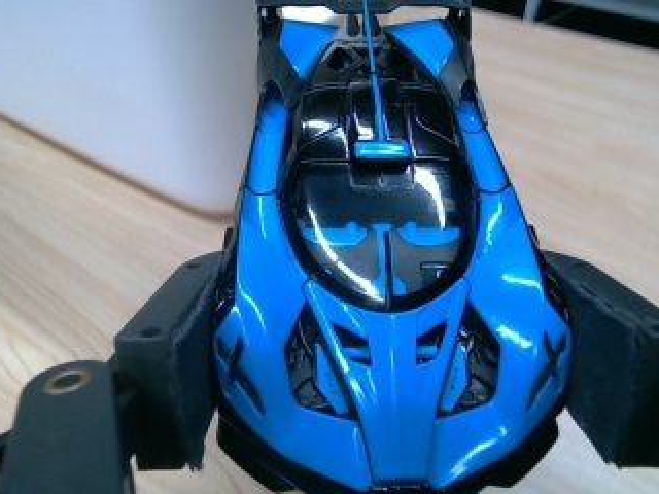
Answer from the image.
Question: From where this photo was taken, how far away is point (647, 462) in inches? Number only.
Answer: 2.7

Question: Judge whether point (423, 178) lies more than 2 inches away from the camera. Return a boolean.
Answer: True

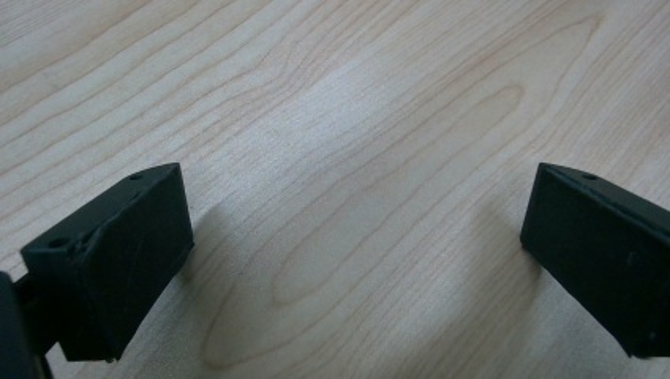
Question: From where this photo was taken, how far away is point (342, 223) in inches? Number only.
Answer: 4.0

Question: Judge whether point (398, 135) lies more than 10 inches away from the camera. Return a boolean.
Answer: False

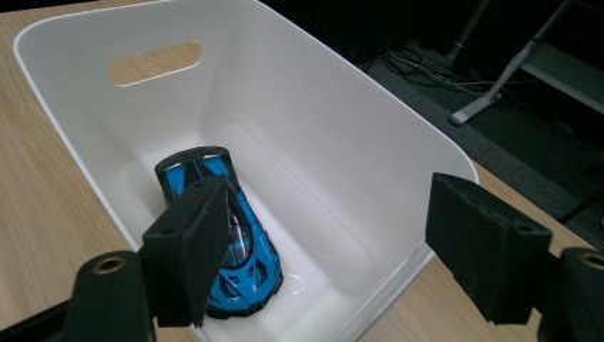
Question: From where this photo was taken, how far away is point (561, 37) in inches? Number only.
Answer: 56.1

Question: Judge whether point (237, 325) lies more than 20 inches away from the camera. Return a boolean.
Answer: False

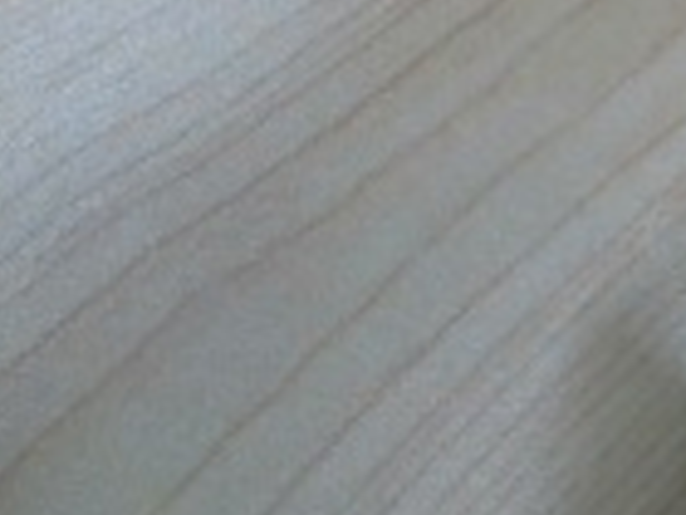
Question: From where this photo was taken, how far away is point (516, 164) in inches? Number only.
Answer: 4.6

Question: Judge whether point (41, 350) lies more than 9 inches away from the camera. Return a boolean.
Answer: False

